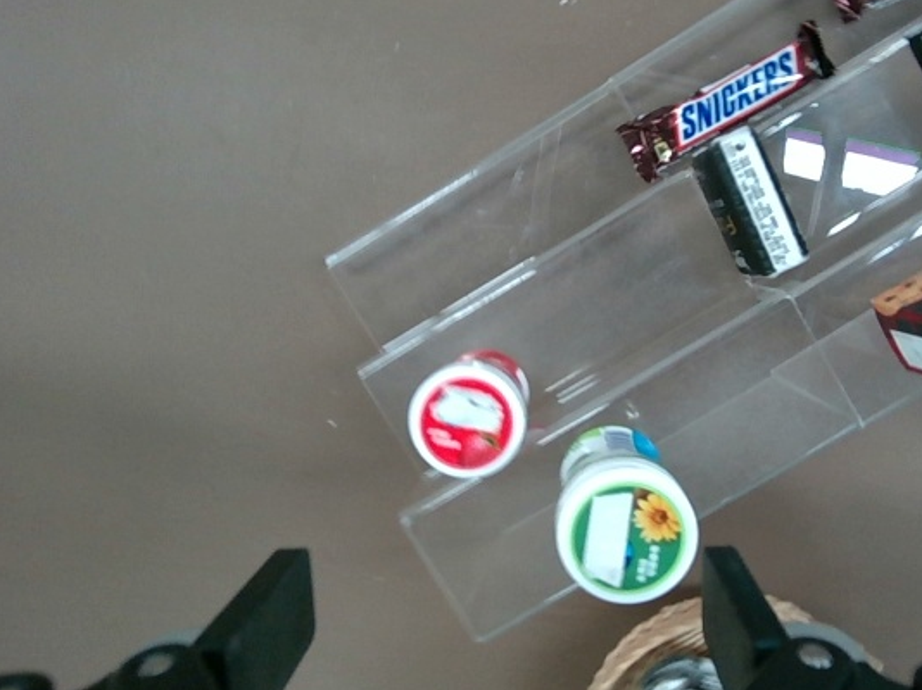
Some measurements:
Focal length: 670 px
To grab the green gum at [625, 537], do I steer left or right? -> Right, judging by the image.
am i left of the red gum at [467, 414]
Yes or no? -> No.
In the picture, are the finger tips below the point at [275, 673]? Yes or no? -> No.
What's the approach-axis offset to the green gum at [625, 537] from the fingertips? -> Around 9.6 centimetres to go.
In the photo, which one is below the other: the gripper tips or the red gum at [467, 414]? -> The gripper tips appear below the red gum at [467, 414] in the photo.
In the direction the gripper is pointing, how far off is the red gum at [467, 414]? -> 16.1 centimetres ahead.
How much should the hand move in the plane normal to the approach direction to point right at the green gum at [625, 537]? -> It's 3.8 centimetres to the right and 4.1 centimetres down.
